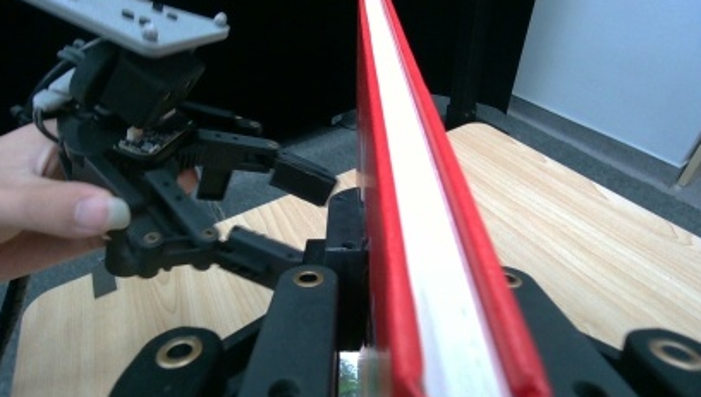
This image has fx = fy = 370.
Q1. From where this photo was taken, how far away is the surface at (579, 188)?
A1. 17.0 inches.

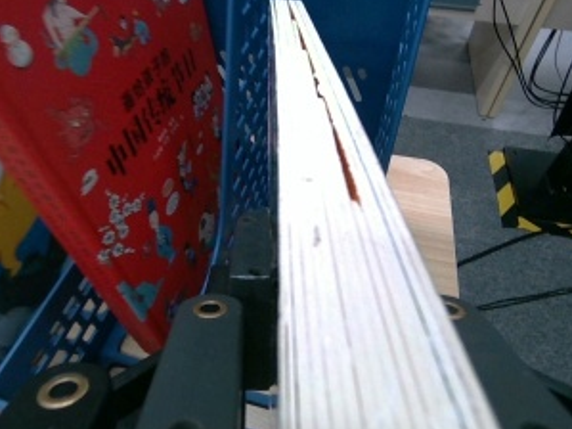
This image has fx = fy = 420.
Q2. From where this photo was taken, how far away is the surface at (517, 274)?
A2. 43.2 inches.

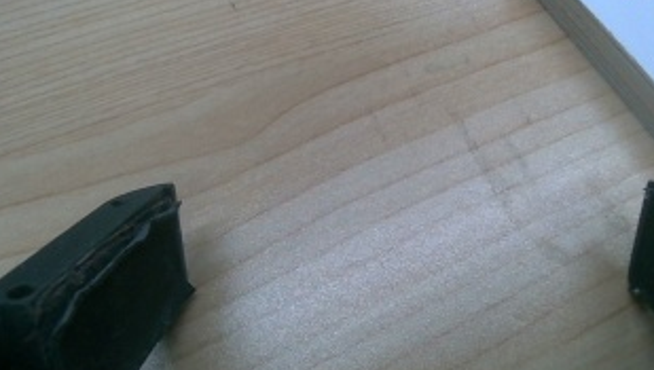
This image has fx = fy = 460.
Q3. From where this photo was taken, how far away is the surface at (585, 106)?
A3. 4.4 inches.

